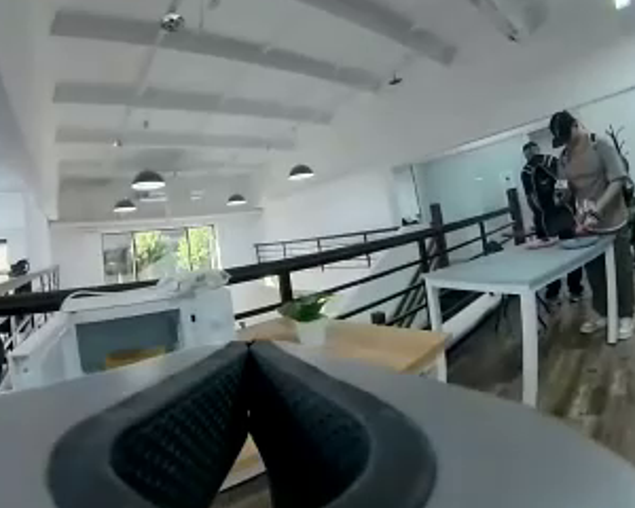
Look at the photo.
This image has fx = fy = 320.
Point 464,113 is how far from the camera? Reply in plain English. -> Depth: 16.0 ft.
What's the as-the-crow-flies distance from point 153,64 to the microwave at 128,327? Reply in plain English. -> I'd say 13.6 ft.
how far is it point 464,113 to point 513,261
Reply in plain English. -> About 12.6 ft apart.
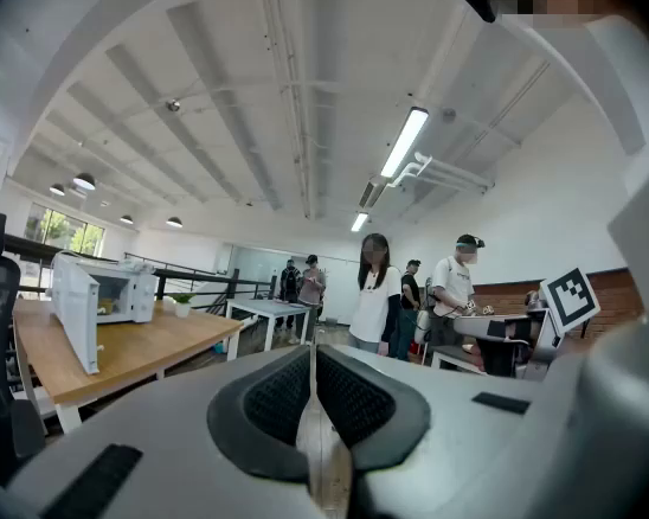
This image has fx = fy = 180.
Point 295,235 is how far from the camera? Reply in plain English. -> Depth: 19.5 ft.
What's the as-the-crow-flies distance from point 295,235 to point 287,274? Reply in plain English. -> I'd say 7.4 ft.
how far is it point 327,180 to point 287,269
Reply in plain English. -> About 7.4 ft apart.
